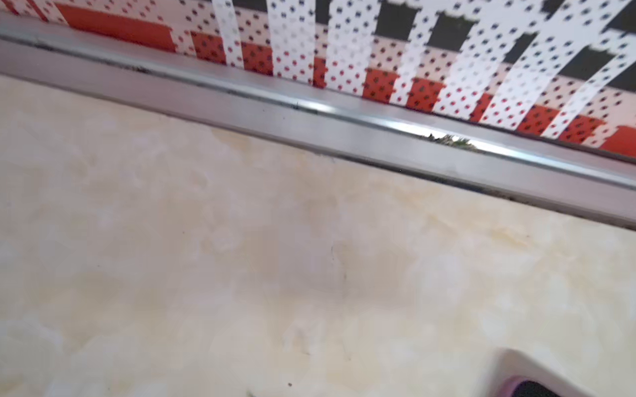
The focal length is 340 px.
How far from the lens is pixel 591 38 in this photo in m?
0.167

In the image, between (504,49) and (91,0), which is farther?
(91,0)

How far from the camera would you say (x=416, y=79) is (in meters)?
0.218

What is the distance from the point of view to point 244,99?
222mm

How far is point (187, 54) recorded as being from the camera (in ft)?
0.789

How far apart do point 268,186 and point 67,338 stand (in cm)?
11.2

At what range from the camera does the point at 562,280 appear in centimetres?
17.0

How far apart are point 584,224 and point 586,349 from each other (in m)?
0.066

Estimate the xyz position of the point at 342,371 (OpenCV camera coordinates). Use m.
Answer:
(0.012, 0.078, 0.154)

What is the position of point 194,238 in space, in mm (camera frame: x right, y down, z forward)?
(-61, 20, 176)

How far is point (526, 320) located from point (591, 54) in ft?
0.454

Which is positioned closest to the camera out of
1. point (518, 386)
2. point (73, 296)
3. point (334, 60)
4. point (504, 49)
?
point (518, 386)

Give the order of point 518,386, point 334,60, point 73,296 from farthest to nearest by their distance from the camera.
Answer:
1. point 334,60
2. point 73,296
3. point 518,386

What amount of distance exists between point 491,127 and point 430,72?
2.50 inches

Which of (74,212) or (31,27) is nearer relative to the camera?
(74,212)

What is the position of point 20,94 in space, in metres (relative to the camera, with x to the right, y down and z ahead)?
(-0.156, -0.050, 0.201)

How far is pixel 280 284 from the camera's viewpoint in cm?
16.8

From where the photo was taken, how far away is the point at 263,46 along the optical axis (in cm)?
22.2

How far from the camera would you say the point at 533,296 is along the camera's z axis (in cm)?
16.7

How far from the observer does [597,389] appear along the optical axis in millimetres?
151

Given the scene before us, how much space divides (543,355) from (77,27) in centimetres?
33.0

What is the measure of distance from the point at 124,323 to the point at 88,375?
2.4 centimetres
